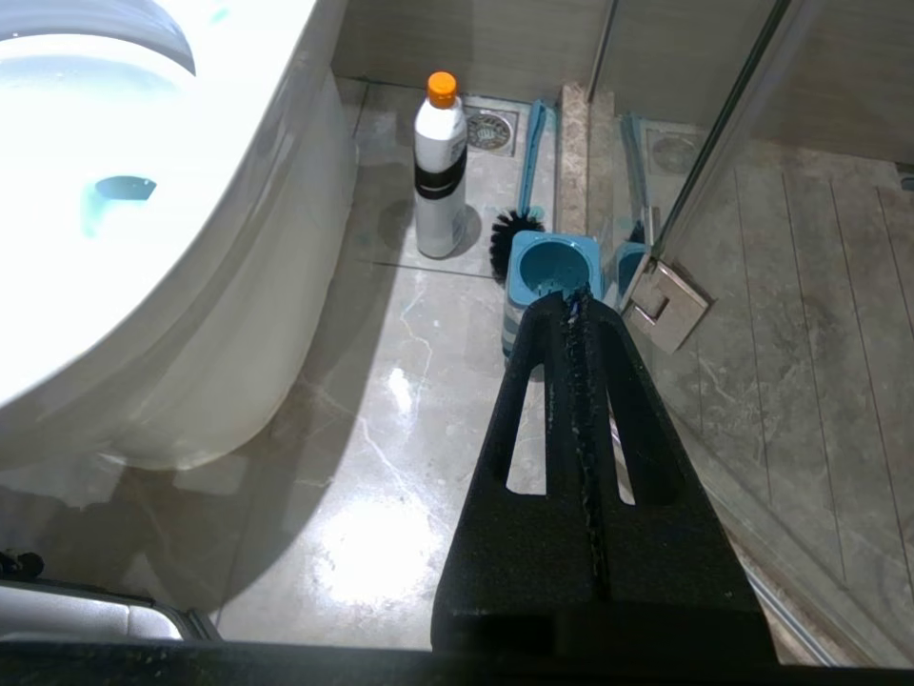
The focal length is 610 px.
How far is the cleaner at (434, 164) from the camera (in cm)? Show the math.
True span ≈ 6.2 cm
Edges: (415, 164), (466, 164)
Span in the image = 466 − 415 = 51 px
Depth = focal length × true span ÷ span in the image = 610 × 6.2 ÷ 51 = 74.2 cm
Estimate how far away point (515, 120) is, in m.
0.994
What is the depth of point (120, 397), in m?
0.422
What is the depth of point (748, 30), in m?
0.362
